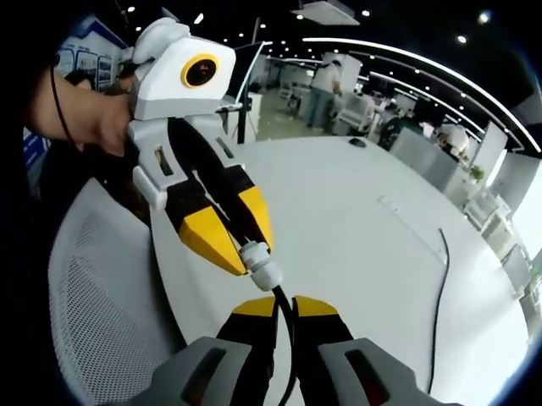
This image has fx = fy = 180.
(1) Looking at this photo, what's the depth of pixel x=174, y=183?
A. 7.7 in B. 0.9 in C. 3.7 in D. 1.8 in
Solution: C. 3.7 in
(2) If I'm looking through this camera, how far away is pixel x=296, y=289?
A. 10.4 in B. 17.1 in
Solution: A. 10.4 in
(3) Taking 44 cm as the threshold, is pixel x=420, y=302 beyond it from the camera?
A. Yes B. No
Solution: B. No
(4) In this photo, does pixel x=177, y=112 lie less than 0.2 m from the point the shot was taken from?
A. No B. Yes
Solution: B. Yes
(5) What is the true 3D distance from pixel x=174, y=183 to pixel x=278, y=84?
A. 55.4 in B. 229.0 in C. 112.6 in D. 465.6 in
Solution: B. 229.0 in
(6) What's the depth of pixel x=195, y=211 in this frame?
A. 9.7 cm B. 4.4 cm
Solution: A. 9.7 cm
